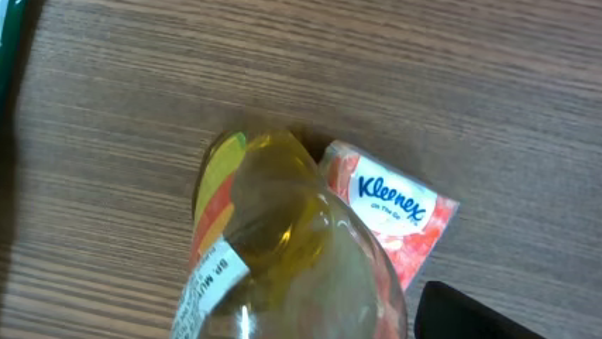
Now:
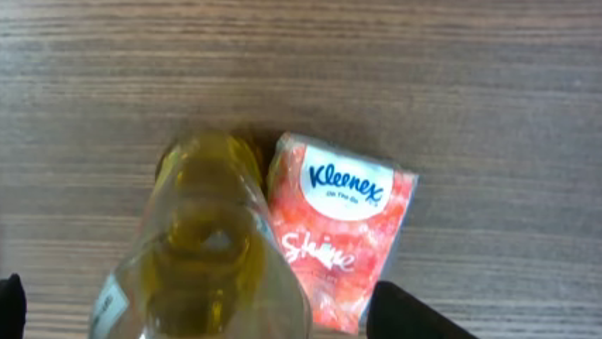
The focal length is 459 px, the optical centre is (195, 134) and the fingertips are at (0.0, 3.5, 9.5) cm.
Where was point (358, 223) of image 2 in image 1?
[395, 239]
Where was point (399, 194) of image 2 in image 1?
[439, 217]
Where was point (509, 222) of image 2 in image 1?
[530, 264]
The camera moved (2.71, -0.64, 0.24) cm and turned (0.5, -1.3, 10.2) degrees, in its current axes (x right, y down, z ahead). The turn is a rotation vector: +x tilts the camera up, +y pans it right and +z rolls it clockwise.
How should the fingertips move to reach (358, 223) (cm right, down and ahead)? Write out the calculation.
Same point in image 1: (395, 239)
Lens distortion: small
Corrected for the turn = (395, 239) rotated by (-0.5, 1.3, -10.2) degrees = (424, 206)
Disparity in x = 424 − 358 = 66 px
Pixels from centre = 424 − 195 = 229 px
Depth = (focal length × move right − pixels from centre × move ahead) ÷ disparity = (459 × 2.71 − 229 × 0.24) ÷ 66 = (1243.89 − 54.96) ÷ 66 = 1188.93 ÷ 66 = 18.0 cm
Right of the camera = (x − centre x) × depth ÷ focal length = (358 − 195) × 18.0 ÷ 459 = 6.4 cm
Down from the camera = (y − centre y) × depth ÷ focal length = (223 − 134) × 18.0 ÷ 459 = 3.5 cm
Offset = (right, down, depth) − fingertips = (6.4, 3.5, 18.0) − (0.0, 3.5, 9.5) = (6.4, 0.0, 8.5) cm
Between the fingers? no
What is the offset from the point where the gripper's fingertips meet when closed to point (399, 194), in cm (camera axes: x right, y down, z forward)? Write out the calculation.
Same point in image 1: (439, 217)
Lens distortion: small
Corrected for the turn = (439, 217) rotated by (-0.5, 1.3, -10.2) degrees = (464, 176)
Disparity in x = 464 − 399 = 65 px
Pixels from centre = 464 − 195 = 269 px
Depth = (focal length × move right − pixels from centre × move ahead) ÷ disparity = (459 × 2.71 − 269 × 0.24) ÷ 65 = (1243.89 − 64.56) ÷ 65 = 1179.33 ÷ 65 = 18.1 cm
Right of the camera = (x − centre x) × depth ÷ focal length = (399 − 195) × 18.1 ÷ 459 = 8.0 cm
Down from the camera = (y − centre y) × depth ÷ focal length = (194 − 134) × 18.1 ÷ 459 = 2.4 cm
Offset = (right, down, depth) − fingertips = (8.0, 2.4, 18.1) − (0.0, 3.5, 9.5) = (8.0, -1.1, 8.6) cm
Between the fingers? no
